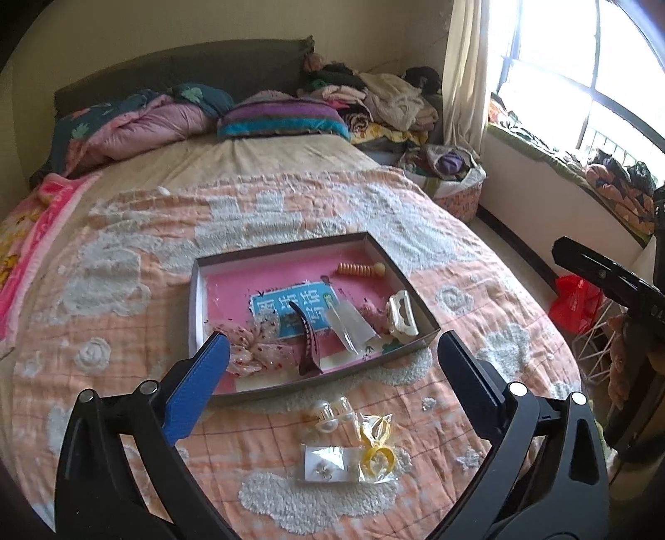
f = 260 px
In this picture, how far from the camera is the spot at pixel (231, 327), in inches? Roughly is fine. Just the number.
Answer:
11
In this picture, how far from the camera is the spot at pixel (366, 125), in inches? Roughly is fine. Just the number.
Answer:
57
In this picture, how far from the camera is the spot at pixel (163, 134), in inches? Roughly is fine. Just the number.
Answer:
35
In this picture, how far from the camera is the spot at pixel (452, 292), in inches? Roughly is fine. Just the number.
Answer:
16
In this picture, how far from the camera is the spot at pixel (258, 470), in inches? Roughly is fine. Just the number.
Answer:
7
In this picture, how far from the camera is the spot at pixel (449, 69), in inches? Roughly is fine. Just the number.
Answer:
49
